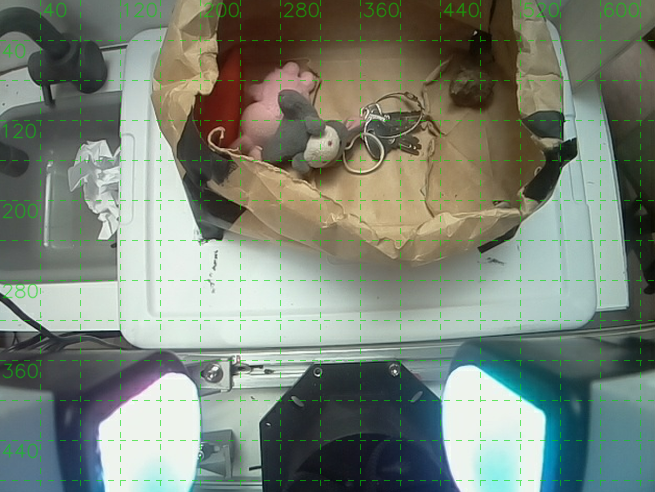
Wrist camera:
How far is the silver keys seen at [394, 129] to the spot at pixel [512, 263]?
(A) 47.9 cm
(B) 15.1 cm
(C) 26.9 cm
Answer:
(B)
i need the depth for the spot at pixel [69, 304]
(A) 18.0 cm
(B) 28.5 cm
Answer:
(B)
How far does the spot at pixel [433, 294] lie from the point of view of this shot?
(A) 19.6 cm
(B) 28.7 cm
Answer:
(B)
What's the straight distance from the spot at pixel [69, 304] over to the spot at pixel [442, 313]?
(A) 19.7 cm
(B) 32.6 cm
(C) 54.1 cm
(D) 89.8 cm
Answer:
(B)
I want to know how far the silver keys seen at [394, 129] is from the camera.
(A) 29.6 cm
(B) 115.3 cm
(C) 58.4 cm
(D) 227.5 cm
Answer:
(A)
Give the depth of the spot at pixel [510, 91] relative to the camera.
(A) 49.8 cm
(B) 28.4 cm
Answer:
(B)
